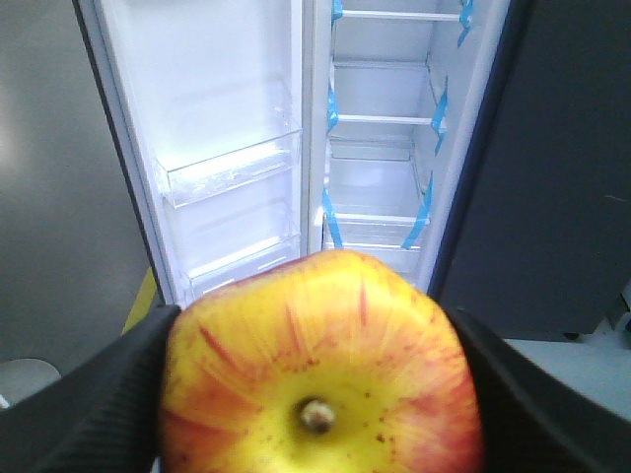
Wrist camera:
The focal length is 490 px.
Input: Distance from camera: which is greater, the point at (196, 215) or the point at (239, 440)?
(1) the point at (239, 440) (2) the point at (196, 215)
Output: 2
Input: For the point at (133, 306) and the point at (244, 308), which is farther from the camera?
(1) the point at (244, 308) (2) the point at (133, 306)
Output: 2
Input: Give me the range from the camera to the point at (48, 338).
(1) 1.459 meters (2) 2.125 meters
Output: 1
